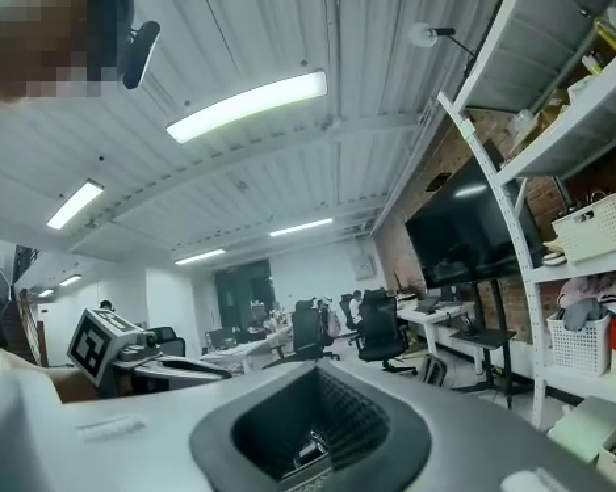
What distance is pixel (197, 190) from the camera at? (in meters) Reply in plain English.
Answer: 2.54 m or so.
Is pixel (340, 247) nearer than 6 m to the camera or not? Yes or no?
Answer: yes
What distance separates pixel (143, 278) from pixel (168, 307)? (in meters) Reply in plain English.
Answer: 0.77 m or so.
